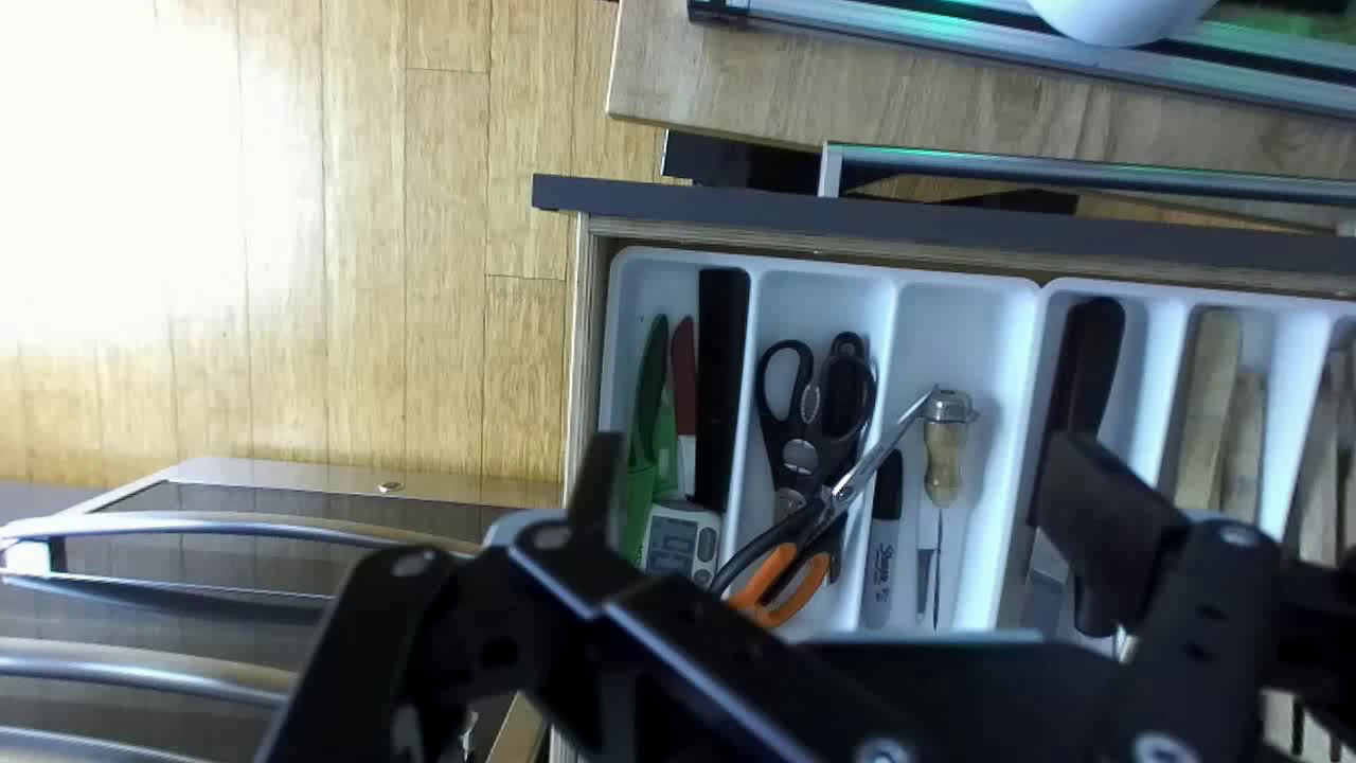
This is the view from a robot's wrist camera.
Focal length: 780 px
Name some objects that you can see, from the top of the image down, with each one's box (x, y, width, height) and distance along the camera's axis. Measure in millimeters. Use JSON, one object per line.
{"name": "open drawer", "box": [534, 176, 822, 463], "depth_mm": 537}
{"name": "white cutlery tray", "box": [597, 246, 759, 393], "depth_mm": 543}
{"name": "black-handled knife", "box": [1023, 298, 102, 340], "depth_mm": 534}
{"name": "wooden utensil", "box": [1173, 309, 69, 202], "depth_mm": 527}
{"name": "red knife", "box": [670, 317, 27, 179], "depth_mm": 561}
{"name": "black scissors", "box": [711, 333, 165, 293], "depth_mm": 551}
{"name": "wooden utensil", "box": [1293, 353, 57, 410], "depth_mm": 529}
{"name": "wooden utensil", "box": [1219, 371, 46, 153], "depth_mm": 537}
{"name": "orange-handled scissors", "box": [710, 388, 229, 239], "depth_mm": 542}
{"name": "black marker", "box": [861, 450, 42, 178], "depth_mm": 575}
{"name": "white digital timer", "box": [640, 501, 81, 86], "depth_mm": 574}

